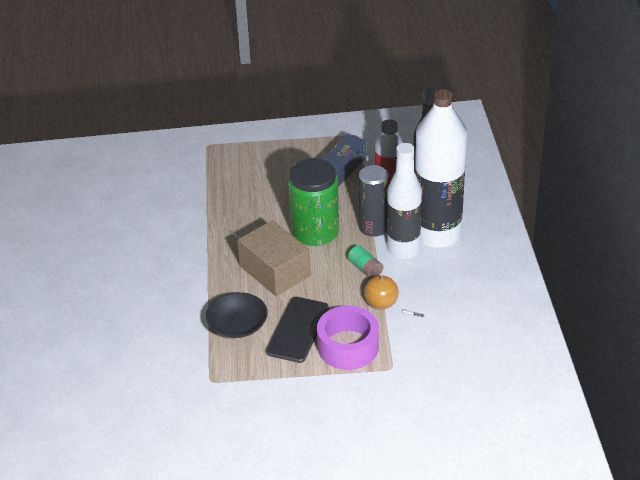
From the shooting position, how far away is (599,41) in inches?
96.00

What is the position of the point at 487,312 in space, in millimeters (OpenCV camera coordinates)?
(290, 125, 2364)

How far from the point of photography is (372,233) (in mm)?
2505

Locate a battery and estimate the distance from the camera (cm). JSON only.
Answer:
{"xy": [365, 261], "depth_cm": 242.3}

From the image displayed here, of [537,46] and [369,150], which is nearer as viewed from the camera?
[369,150]

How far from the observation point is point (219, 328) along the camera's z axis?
234.4 centimetres

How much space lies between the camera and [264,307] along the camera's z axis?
2352 mm

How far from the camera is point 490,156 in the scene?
2.681 metres

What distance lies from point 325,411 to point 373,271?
12.49 inches

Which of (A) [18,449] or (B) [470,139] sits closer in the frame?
(A) [18,449]

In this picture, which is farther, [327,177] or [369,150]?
[369,150]

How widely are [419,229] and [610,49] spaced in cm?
45.8

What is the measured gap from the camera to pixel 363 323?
2312 millimetres

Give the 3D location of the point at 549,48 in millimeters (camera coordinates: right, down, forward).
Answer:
(745, -622, 4435)

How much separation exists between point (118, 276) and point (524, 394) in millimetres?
757

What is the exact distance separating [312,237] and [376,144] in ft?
0.736

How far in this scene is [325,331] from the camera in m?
2.274

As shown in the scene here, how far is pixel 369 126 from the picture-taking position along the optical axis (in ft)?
9.067
